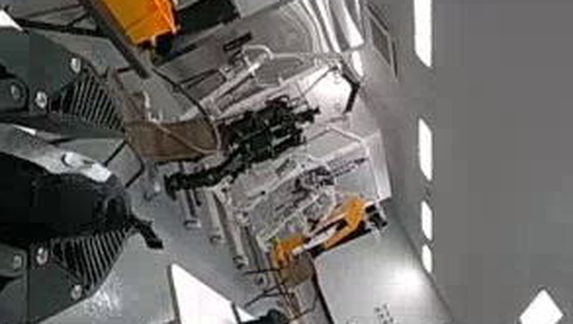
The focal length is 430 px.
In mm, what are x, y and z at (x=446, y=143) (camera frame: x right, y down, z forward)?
(1929, -222, 5252)

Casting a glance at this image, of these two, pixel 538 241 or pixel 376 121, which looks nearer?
pixel 538 241

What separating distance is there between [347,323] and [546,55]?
6337mm

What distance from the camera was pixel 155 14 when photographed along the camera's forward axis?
62.20 inches

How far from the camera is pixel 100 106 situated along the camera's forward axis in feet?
0.577

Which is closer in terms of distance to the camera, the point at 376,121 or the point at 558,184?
the point at 558,184

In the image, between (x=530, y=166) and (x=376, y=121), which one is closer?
(x=530, y=166)

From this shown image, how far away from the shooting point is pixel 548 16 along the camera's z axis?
9.007ft

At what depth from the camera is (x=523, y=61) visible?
125.56 inches

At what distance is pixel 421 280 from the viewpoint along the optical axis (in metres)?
8.269

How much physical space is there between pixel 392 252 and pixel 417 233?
2.246ft

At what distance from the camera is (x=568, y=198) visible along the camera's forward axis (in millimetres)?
3326

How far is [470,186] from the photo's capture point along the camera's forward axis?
5.094 metres

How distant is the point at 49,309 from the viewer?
0.457 feet

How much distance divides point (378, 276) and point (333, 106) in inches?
155.10

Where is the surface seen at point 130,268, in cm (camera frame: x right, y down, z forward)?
(-90.1, 61.4, 237.4)

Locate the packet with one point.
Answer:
(18, 184)

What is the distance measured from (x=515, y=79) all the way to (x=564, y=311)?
2.411m
